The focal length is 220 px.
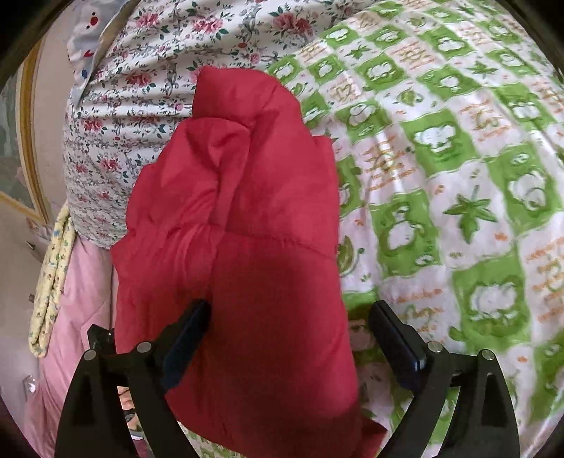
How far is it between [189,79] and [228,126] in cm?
21.7

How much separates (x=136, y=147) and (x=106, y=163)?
0.09 metres

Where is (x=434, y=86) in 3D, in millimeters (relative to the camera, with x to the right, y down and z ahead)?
(108, -113, 100)

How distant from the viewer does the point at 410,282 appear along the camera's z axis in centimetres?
9.9

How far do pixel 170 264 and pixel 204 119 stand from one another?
11.4 cm

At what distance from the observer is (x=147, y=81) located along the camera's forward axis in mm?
222

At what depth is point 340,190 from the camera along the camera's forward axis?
0.494 ft

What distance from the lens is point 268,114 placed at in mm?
126

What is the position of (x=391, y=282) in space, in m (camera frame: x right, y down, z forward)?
(0.057, 0.023, 0.107)

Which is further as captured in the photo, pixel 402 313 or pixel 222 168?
pixel 222 168

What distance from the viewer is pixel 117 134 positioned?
0.920 ft

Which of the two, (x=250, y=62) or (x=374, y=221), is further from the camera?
(x=250, y=62)

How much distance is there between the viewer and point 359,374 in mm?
104

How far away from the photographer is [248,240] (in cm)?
10.9

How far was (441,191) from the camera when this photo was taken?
3.66 inches

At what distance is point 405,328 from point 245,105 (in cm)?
16.3

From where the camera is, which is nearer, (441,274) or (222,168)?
(441,274)
